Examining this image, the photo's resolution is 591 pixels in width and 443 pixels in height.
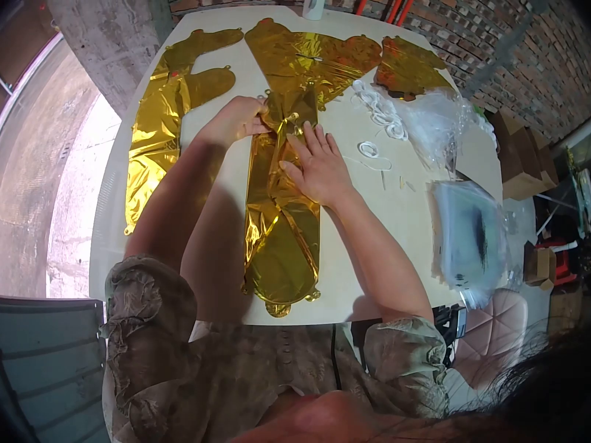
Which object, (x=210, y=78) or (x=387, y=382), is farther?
(x=210, y=78)

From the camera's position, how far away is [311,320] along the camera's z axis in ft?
1.113

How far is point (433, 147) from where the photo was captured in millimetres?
434

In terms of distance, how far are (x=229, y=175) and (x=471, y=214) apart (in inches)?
20.20

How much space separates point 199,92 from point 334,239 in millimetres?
427

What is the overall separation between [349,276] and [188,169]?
0.296m

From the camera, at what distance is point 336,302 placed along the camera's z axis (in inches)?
13.81

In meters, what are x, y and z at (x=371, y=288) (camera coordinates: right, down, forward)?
(0.120, 0.105, 0.332)

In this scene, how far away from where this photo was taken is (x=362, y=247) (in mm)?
332

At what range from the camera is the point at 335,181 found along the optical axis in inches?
13.93

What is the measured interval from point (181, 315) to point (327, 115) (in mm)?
438

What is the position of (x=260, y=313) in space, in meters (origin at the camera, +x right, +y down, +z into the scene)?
(-0.054, 0.146, 0.335)

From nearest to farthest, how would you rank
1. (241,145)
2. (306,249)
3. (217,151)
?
(217,151) → (306,249) → (241,145)

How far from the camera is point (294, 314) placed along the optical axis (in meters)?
0.339

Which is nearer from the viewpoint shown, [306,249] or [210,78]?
[306,249]

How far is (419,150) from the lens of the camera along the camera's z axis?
0.435m

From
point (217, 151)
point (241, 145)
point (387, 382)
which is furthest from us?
point (241, 145)

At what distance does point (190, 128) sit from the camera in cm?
39.9

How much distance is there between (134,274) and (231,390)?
0.169 metres

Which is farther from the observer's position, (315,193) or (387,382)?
(315,193)

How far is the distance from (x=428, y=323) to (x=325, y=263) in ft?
0.633

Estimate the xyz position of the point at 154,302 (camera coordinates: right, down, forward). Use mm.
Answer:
(-142, 83, 187)

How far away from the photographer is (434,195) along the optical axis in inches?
15.85
